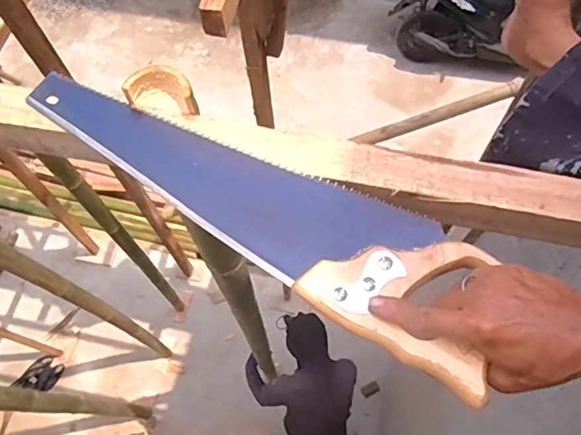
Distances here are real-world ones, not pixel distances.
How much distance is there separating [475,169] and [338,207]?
149 mm

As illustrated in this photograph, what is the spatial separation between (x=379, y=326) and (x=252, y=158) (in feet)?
0.68

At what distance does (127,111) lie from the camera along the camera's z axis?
0.56 metres

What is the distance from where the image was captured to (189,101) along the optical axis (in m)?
0.54

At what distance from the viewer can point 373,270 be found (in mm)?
452

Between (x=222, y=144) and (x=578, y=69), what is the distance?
41.5cm

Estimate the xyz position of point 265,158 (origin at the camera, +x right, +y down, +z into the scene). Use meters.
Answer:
(-0.026, -0.060, 0.534)

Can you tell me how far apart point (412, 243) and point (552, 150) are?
23.6 centimetres

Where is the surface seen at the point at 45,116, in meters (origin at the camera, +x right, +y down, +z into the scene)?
(-0.260, -0.108, 0.554)

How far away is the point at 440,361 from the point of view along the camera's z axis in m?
0.41

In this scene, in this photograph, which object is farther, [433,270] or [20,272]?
[20,272]

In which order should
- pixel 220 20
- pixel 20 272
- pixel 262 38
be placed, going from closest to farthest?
pixel 220 20, pixel 262 38, pixel 20 272

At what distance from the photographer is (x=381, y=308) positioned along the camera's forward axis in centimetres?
42.6

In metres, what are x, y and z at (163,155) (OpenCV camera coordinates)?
(-0.129, -0.063, 0.531)

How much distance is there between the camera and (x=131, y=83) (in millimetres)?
542

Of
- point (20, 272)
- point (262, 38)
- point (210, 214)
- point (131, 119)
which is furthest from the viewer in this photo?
point (20, 272)

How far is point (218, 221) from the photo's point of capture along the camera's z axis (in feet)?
1.62

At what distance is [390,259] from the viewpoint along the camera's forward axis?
456mm

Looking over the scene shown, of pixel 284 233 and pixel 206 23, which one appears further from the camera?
pixel 206 23

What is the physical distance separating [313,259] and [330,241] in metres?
0.02

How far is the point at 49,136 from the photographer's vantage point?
56.6 cm

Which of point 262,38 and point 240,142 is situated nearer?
point 240,142

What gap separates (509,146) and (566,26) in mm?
171
